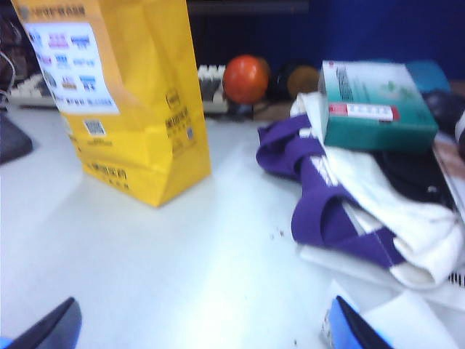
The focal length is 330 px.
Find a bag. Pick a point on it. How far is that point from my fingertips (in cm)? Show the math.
Where the fingertips would meet: at (205, 302), depth ≈ 9.6 cm
Bag: at (117, 59), depth ≈ 29.0 cm
Ahead = object depth − fingertip depth = 29.0 − 9.6 = 19.4 cm
Right of the fingertips ≈ -9.5 cm
Down from the fingertips ≈ -13.6 cm
Total distance = √(ahead² + right² + down²) = √(19.4² + (-9.5)² + (-13.6)²) = 25.5 cm
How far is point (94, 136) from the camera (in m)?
0.36
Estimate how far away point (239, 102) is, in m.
0.56
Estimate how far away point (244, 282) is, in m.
0.29
